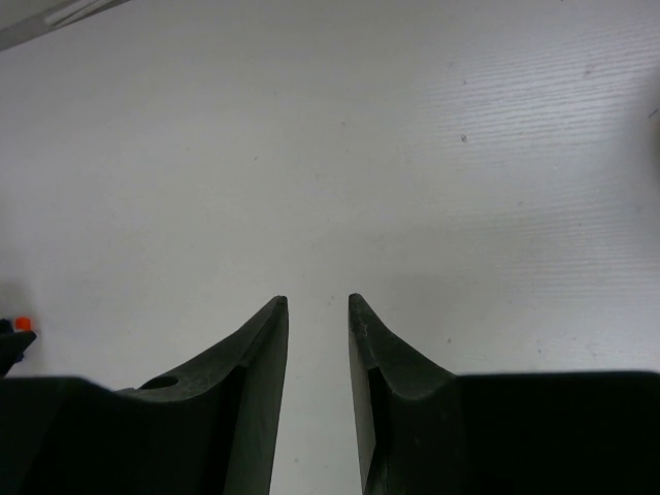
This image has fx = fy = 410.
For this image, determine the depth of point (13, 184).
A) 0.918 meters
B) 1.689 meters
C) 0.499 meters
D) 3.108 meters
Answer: C
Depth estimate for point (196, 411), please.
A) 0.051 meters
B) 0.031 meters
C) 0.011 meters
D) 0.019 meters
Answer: A
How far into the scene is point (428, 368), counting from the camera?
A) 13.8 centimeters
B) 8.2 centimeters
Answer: B
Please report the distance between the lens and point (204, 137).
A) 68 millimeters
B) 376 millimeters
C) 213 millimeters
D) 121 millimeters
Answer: B
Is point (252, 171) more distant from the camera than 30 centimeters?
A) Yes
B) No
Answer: A
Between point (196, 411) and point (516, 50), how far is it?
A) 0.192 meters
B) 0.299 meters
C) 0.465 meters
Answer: B
